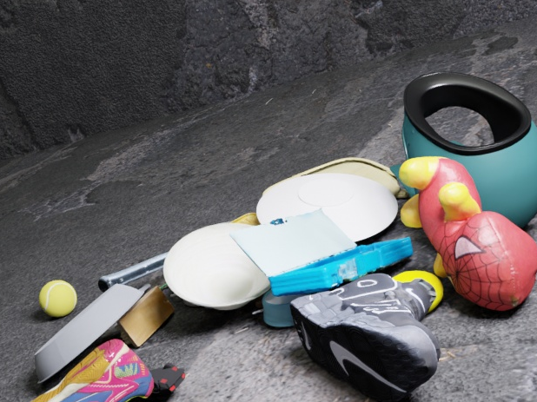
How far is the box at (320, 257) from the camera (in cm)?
110.3
